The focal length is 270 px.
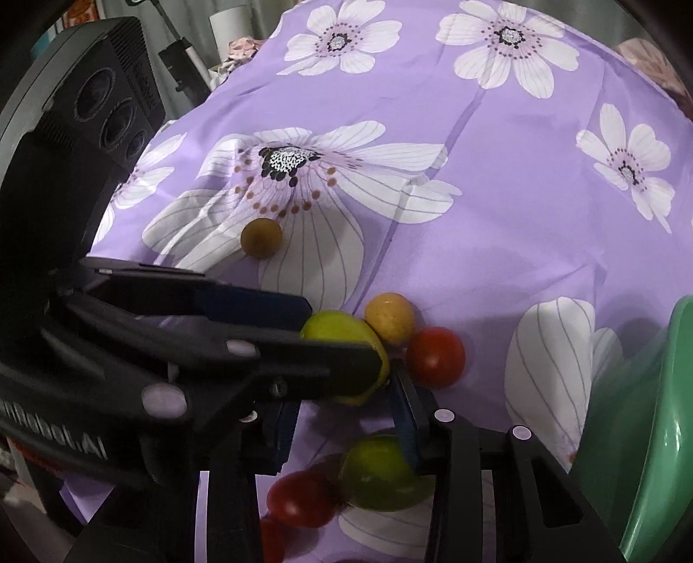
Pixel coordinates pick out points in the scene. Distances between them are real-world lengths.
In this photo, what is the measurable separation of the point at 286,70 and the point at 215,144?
36.3 cm

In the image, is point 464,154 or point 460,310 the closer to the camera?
point 460,310

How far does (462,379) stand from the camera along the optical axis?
11.8cm

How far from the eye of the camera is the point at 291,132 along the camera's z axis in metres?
0.246

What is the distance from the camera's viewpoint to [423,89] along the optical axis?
0.952 feet

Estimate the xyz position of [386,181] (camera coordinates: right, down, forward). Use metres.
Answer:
(0.025, -0.070, 0.151)

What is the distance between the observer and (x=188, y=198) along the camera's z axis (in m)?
0.171

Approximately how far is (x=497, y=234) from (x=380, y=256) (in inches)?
2.75

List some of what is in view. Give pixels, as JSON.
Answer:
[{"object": "green bowl", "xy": [650, 433]}]

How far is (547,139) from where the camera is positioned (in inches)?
9.07

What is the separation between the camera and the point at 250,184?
0.186 metres

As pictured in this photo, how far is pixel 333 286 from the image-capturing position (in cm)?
15.4

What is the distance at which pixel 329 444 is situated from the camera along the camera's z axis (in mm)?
112

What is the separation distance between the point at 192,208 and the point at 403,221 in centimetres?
15.5

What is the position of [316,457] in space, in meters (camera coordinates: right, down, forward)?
(-0.013, 0.076, 0.109)

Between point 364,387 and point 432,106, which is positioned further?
point 432,106

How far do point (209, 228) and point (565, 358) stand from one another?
239 mm

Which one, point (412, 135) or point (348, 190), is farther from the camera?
point (412, 135)
